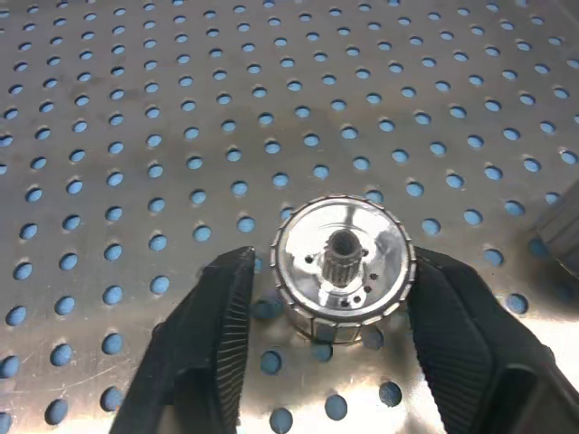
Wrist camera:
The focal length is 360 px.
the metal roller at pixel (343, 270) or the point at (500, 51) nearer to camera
the metal roller at pixel (343, 270)
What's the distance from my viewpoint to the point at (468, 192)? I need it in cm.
about 13.3 cm
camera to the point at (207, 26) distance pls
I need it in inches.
about 7.3 in
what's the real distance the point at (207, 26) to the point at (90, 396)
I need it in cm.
about 17.2 cm
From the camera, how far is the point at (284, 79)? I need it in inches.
about 6.4 in
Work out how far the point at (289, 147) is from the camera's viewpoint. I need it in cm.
about 14.5 cm
